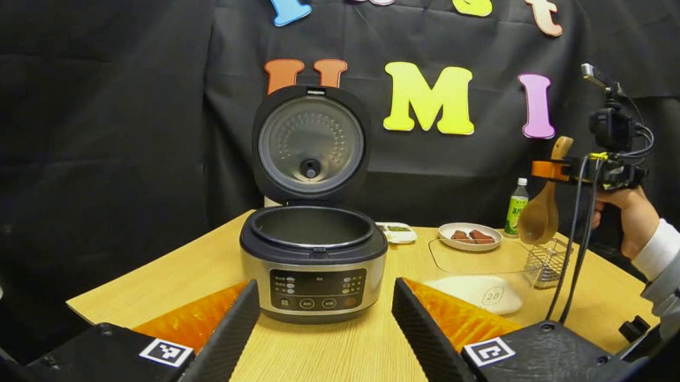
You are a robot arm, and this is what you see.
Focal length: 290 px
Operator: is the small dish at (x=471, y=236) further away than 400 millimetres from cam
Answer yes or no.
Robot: yes
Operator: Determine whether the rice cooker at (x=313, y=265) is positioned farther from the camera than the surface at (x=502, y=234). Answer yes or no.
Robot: no
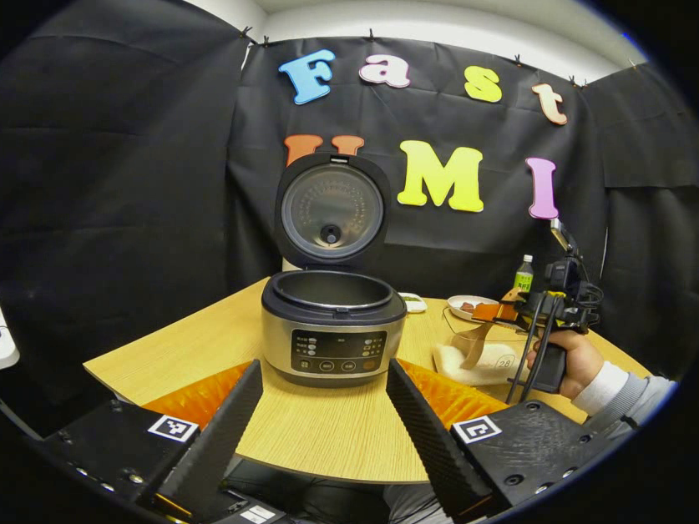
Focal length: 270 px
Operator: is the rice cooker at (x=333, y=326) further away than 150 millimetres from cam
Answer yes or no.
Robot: yes
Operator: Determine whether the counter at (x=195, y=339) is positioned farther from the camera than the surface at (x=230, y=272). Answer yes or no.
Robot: no
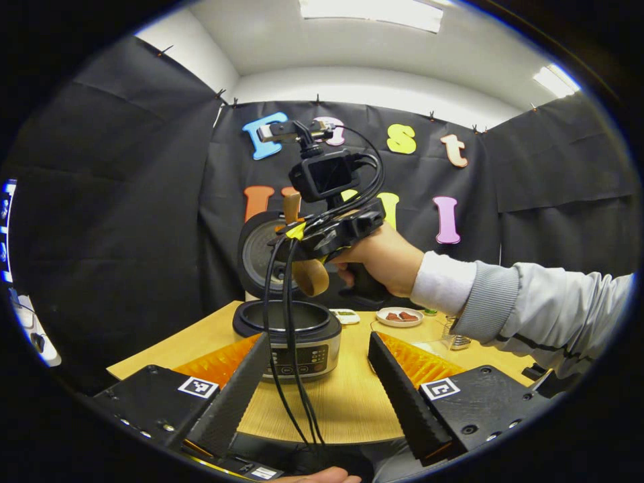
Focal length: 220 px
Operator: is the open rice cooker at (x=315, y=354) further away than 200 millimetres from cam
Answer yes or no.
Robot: yes
